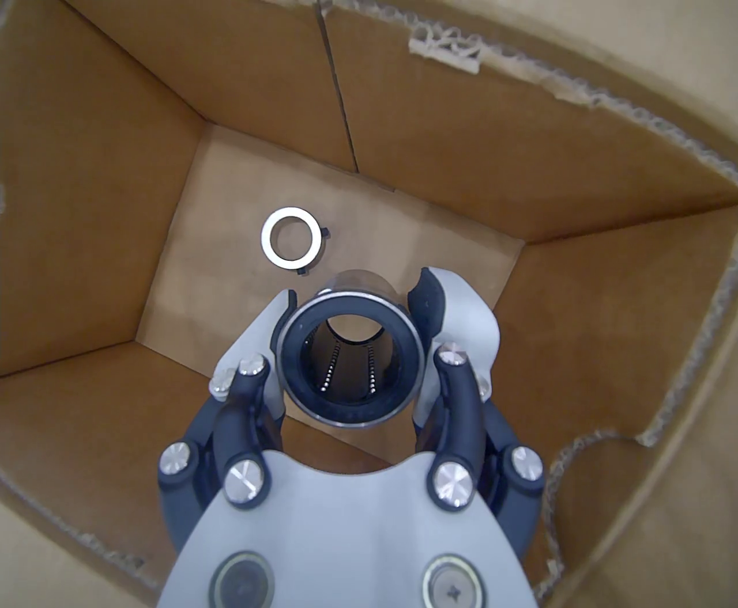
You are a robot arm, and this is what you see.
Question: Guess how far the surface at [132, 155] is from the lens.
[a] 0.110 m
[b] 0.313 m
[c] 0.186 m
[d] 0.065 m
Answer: c

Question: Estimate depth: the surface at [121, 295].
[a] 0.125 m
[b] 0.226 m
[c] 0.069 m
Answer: b

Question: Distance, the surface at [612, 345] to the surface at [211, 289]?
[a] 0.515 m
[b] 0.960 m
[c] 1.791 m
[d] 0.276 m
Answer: d

